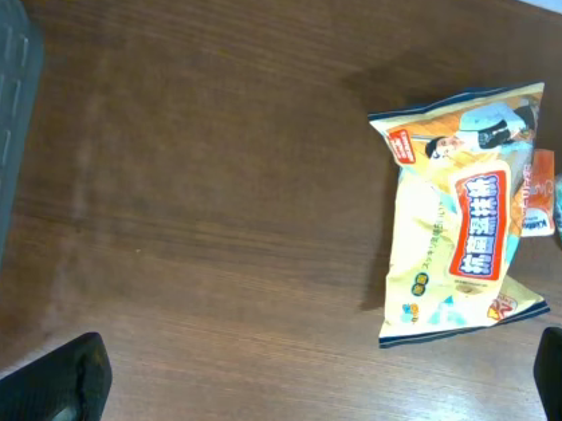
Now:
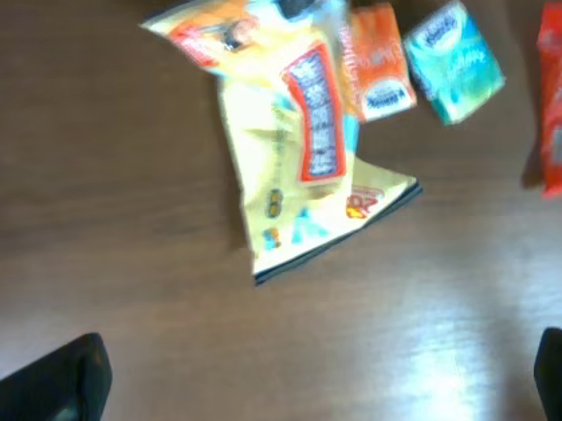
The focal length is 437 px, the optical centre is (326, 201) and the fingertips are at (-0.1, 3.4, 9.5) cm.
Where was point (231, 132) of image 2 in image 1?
[395, 215]
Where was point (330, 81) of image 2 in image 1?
[501, 201]
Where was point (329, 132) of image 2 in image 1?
[487, 240]
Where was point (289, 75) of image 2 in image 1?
[463, 186]
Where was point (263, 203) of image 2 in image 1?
[410, 281]
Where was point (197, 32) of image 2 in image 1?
[407, 136]
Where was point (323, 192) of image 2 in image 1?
[472, 289]
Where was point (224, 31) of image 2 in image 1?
[428, 141]
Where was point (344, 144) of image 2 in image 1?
[502, 255]
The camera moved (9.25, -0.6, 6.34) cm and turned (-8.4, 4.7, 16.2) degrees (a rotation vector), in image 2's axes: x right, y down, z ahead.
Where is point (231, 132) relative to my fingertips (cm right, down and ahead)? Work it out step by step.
In image 1: (395, 215)
Lens distortion: small
With the camera's turn undone = (395, 215) rotated by (8.4, -4.7, -16.2) degrees = (352, 137)
Shift in x = 352 - 231 = 121 px
Pixels from centre = 352 - 326 = 26 px
Depth = (focal length · move right - pixels from centre · move ahead) / shift = (437 · 9.25 - 26 · 6.34) / 121 = (4042.25 - 164.84) / 121 = 3877.41 / 121 = 32.0 cm
Right of the camera = (x - centre x) · depth / focal length = (231 - 326) · 32.0 / 437 = -7.0 cm
Down from the camera = (y - centre y) · depth / focal length = (132 - 201) · 32.0 / 437 = -5.1 cm
From the fingertips = (right, down, depth) - fingertips = (-7.0, -5.1, 32.0) - (-0.1, 3.4, 9.5) = (-6.9, -8.5, 22.5) cm
Between the fingers? no
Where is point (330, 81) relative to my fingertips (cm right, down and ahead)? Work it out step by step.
In image 1: (501, 201)
Lens distortion: small
With the camera's turn undone = (501, 201) rotated by (8.4, -4.7, -16.2) degrees = (448, 95)
Shift in x = 448 - 330 = 118 px
Pixels from centre = 448 - 326 = 122 px
Depth = (focal length · move right - pixels from centre · move ahead) / shift = (437 · 9.25 - 122 · 6.34) / 118 = (4042.25 - 773.48) / 118 = 3268.77 / 118 = 27.7 cm
Right of the camera = (x - centre x) · depth / focal length = (330 - 326) · 27.7 / 437 = 0.3 cm
Down from the camera = (y - centre y) · depth / focal length = (81 - 201) · 27.7 / 437 = -7.6 cm
From the fingertips = (right, down, depth) - fingertips = (0.3, -7.6, 27.7) - (-0.1, 3.4, 9.5) = (0.4, -11.0, 18.2) cm
Between the fingers? no
